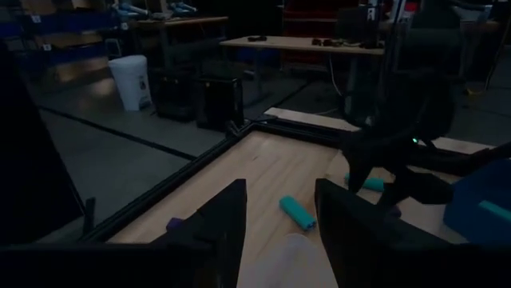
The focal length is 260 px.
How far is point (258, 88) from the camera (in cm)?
350.7
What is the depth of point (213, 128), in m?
2.705
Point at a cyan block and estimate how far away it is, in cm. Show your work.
Position in the image: (295, 210)
Edge pixels: (281, 197), (313, 227)
Size in pixels = √((313 − 281)² + (227 − 197)²) = 44 px
Physical size ≈ 8.0 cm
Depth = focal length × physical size / size in pixels = 260 × 8.0 / 44 = 47.3 cm
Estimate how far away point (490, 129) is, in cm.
231.9
